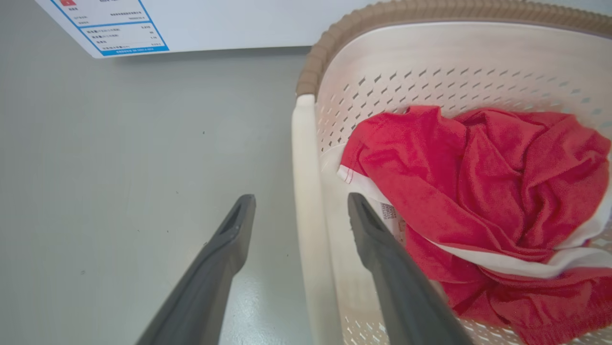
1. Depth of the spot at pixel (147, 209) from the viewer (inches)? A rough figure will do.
10 inches
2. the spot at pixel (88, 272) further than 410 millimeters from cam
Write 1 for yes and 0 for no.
0
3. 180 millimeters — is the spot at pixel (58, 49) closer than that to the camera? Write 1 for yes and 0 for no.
0
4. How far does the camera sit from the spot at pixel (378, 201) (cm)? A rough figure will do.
24 centimeters
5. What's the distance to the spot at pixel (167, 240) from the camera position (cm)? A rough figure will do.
24 centimeters
